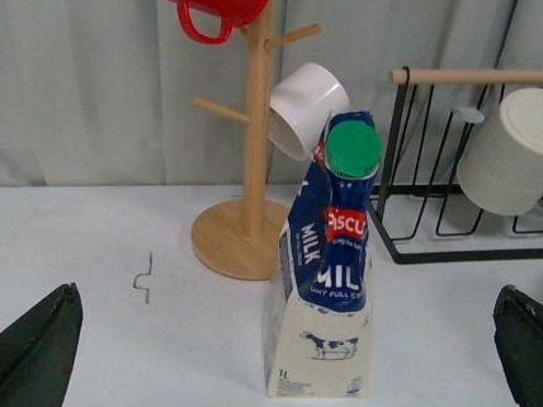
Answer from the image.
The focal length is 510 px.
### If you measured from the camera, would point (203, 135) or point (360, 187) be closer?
point (360, 187)

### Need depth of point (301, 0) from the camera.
about 18.5 inches

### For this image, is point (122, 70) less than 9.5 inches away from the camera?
nope

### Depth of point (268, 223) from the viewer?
about 21.2 inches

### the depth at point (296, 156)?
about 19.5 inches

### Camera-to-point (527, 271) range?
about 20.7 inches

